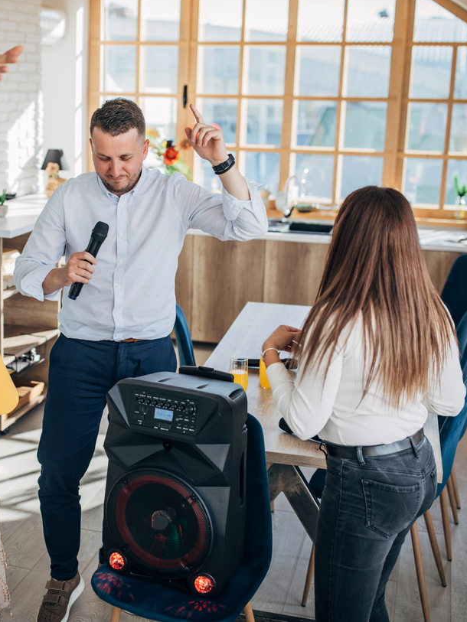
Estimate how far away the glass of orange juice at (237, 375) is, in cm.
263.1
